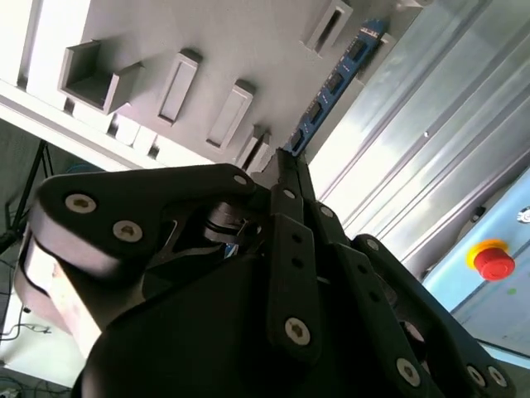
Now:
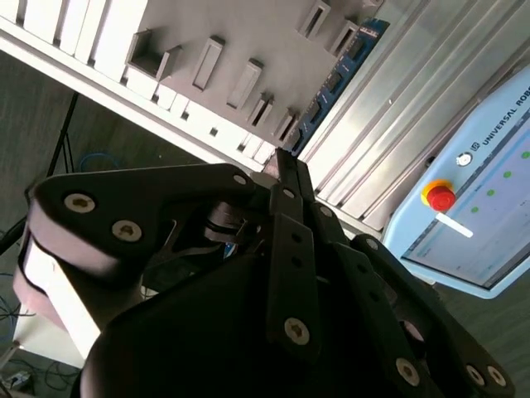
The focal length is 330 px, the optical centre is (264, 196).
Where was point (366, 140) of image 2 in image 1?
[393, 184]
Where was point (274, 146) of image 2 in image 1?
hidden
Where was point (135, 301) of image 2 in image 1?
on the gripper
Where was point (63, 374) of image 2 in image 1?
[53, 391]
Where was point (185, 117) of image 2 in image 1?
[153, 154]
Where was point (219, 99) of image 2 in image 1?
[197, 133]
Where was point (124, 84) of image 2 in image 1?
[69, 113]
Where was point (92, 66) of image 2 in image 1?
[23, 89]
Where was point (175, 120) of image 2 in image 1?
[140, 159]
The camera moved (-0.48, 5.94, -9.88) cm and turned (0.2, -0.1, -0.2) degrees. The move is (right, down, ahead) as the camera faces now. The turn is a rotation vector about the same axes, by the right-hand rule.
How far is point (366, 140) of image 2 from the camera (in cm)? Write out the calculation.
Same point in image 1: (393, 184)
Lens distortion: small
Without the rotation = (393, 184) rotated by (-0.2, 0.1, 0.2) degrees = (394, 186)
Disparity in y = 186 - 140 = 46 px
Pixels from centre = 186 - 196 = -10 px
Depth = (focal length * move down - pixels from centre * move ahead) / disparity = (330 * 5.94 - (-10) * (-9.88)) / 46 = (1960.2 - 98.8) / 46 = 1861.4 / 46 = 40.5 cm
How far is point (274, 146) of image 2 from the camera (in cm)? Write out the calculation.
Same point in image 1: hidden, so can't triangulate
Estimated depth: about 41.6 cm
